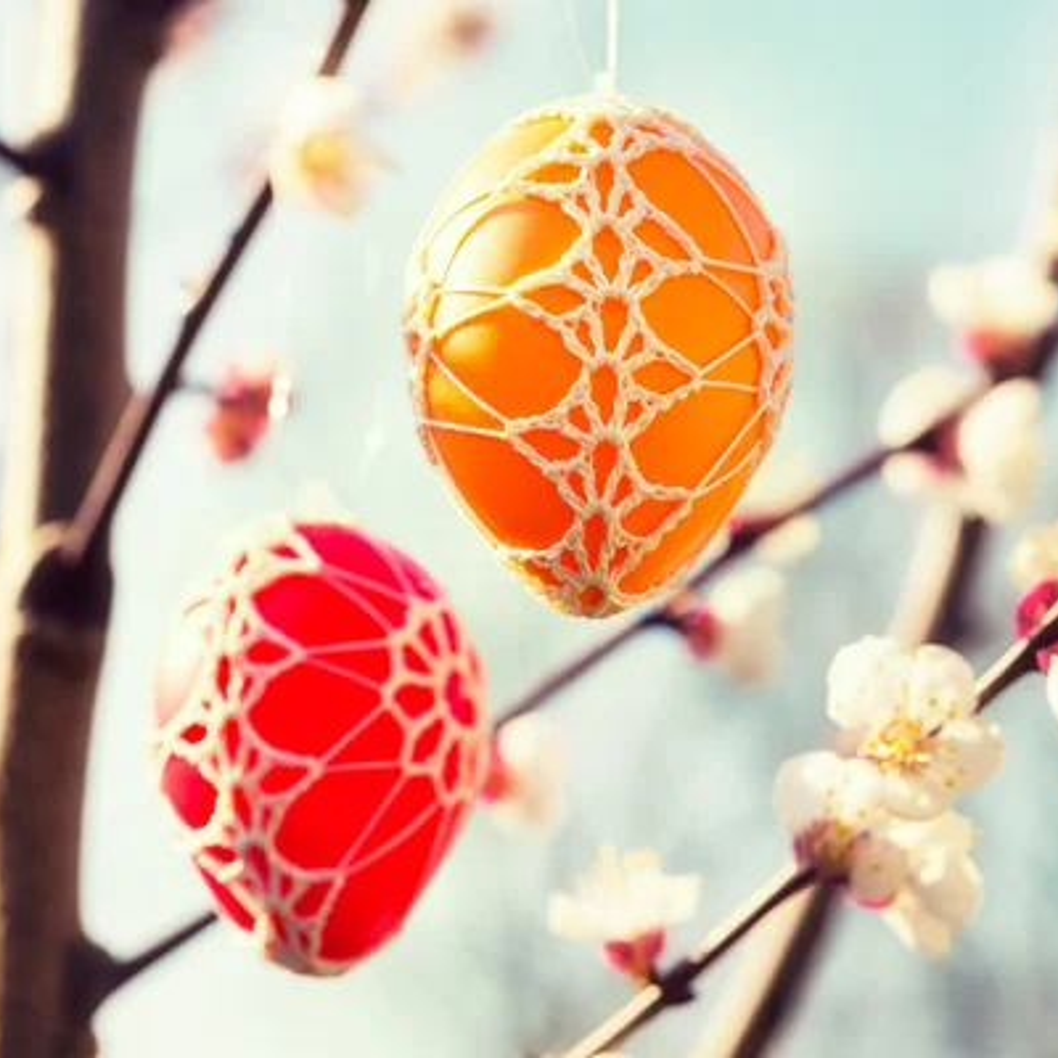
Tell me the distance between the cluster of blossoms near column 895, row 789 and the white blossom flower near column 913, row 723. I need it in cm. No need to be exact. 1
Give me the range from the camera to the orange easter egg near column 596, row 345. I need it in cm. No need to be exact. 28
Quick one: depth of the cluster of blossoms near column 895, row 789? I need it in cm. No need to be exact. 29
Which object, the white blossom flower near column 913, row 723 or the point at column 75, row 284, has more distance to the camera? point at column 75, row 284
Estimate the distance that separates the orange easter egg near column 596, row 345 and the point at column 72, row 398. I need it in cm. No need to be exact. 14
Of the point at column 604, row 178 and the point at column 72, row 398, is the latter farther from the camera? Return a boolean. True
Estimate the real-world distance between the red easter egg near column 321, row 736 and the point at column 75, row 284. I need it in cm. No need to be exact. 12
